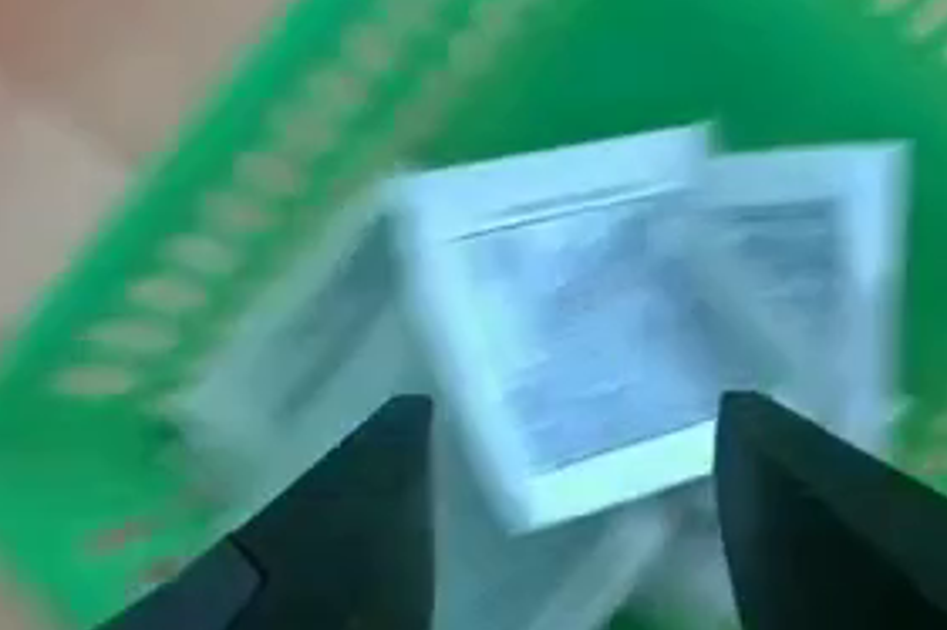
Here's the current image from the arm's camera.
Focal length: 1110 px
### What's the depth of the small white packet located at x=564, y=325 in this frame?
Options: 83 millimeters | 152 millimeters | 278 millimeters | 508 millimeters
152 millimeters

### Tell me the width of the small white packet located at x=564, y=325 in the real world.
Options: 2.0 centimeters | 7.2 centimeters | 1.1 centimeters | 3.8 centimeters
3.8 centimeters

